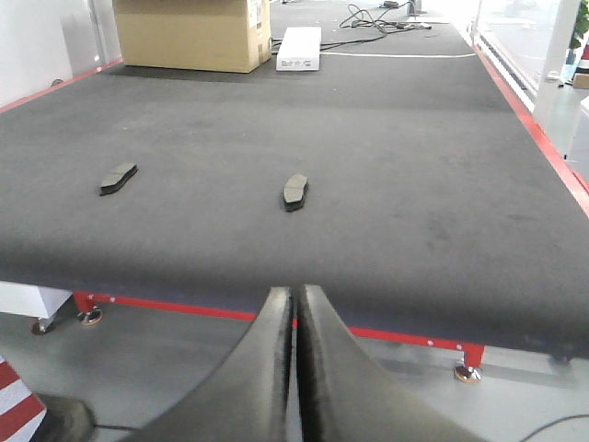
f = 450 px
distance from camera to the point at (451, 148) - 0.915 m
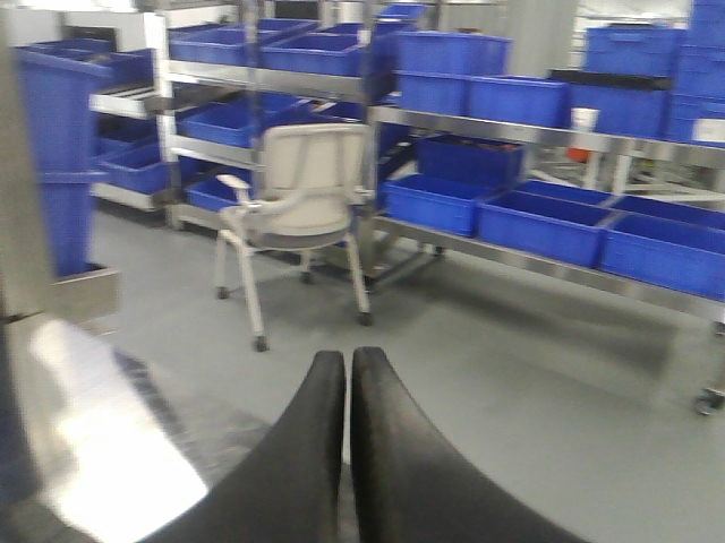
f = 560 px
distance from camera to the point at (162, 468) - 0.389 m
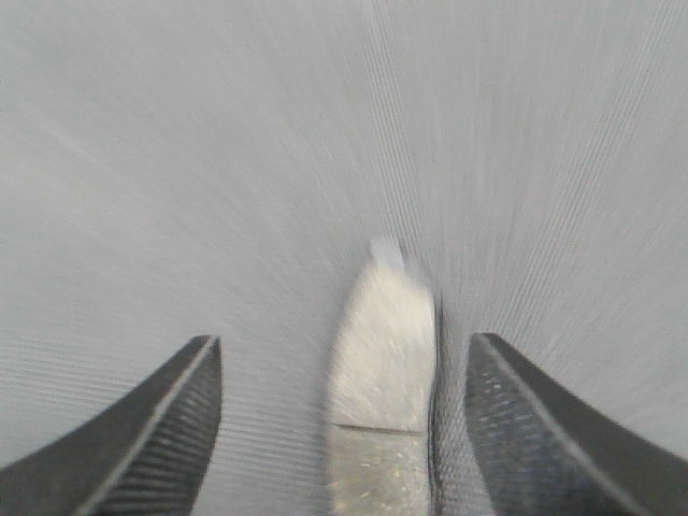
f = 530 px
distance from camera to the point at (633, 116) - 0.214 m
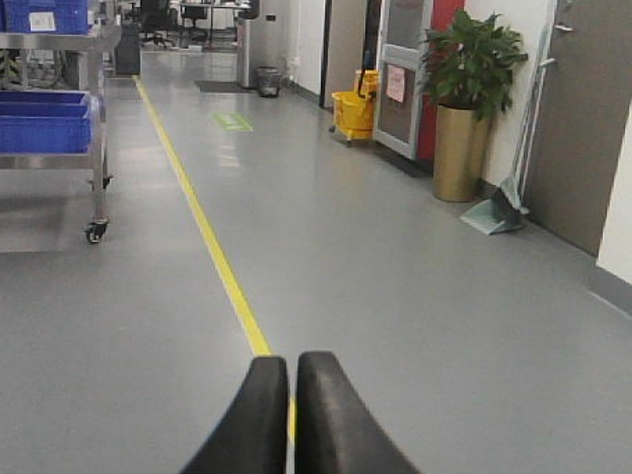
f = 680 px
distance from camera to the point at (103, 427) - 1.741 m
